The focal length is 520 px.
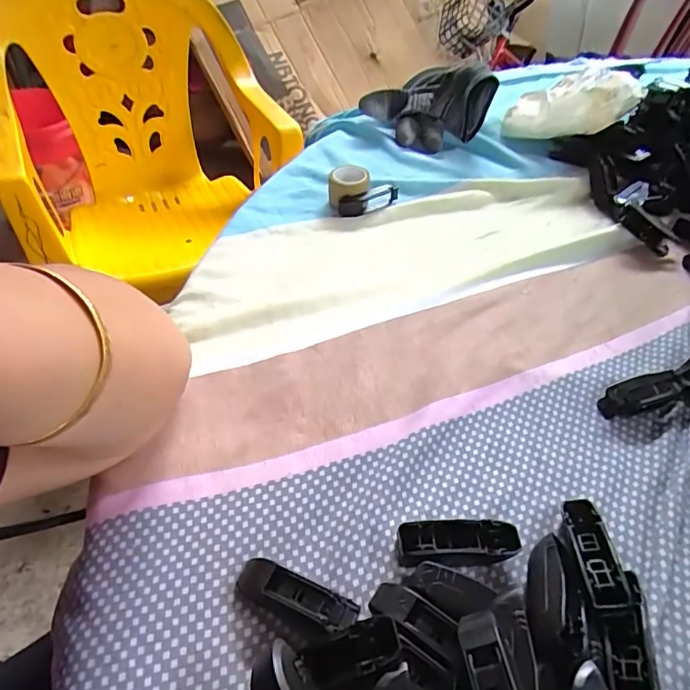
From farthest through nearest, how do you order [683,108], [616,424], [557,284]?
[683,108], [557,284], [616,424]

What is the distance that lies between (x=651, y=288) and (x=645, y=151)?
0.17m

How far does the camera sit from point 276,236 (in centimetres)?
42.5

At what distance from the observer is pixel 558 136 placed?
0.50 metres

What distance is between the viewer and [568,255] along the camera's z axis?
397mm

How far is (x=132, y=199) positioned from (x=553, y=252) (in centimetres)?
115.0

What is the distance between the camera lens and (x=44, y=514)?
1095 mm

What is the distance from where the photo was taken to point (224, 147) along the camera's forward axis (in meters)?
2.03

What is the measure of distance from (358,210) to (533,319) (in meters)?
0.18

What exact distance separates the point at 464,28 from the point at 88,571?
6.951 ft

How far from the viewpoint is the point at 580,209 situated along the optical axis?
0.45 m

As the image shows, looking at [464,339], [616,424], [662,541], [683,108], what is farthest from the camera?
[683,108]

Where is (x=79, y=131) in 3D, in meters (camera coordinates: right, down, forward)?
(-0.691, -0.556, 1.346)

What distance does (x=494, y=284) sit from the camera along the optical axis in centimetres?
37.3

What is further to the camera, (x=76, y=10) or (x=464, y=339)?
(x=76, y=10)

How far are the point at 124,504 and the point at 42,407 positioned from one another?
0.473 ft

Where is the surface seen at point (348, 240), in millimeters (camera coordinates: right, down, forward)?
(3, -85, 421)

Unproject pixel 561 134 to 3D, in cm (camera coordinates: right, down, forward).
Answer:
(20.8, -20.3, 49.7)

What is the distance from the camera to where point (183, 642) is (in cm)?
22.0

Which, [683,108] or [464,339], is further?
[683,108]

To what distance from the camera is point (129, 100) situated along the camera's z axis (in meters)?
1.29

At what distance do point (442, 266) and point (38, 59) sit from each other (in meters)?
1.38

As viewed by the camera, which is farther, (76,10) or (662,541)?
(76,10)
